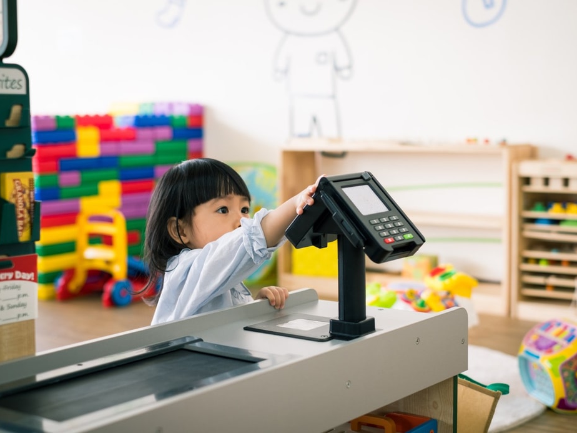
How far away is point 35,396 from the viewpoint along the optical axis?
1.11m

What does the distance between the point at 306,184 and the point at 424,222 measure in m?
0.87

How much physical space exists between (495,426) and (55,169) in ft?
10.0

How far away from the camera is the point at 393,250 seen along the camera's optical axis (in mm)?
1277

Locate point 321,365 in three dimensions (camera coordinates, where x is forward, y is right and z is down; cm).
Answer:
(121, 5, 22)

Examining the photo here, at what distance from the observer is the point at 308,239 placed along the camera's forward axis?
1.37 meters

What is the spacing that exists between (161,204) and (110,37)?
4.50 m

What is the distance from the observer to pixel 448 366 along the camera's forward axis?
4.95 feet

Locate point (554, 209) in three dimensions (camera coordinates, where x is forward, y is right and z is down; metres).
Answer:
(4.06, 1.33, -0.03)

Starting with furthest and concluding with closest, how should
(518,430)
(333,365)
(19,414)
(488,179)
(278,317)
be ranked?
(488,179), (518,430), (278,317), (333,365), (19,414)

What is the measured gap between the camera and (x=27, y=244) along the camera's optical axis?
171 cm

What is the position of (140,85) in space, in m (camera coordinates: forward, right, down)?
(5.95, -1.07, -0.95)

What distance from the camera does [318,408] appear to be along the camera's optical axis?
1.20 metres

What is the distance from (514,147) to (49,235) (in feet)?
8.57

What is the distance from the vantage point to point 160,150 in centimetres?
527

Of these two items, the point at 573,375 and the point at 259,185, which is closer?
the point at 573,375

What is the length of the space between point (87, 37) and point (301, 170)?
7.48 feet

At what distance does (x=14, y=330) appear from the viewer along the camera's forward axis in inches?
65.8

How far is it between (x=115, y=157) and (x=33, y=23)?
2258 mm

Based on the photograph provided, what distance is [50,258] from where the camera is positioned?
184 inches

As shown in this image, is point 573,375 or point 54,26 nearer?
point 573,375

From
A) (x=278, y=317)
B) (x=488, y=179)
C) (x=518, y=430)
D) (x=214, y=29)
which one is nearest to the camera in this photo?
(x=278, y=317)

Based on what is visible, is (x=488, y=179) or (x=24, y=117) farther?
(x=488, y=179)
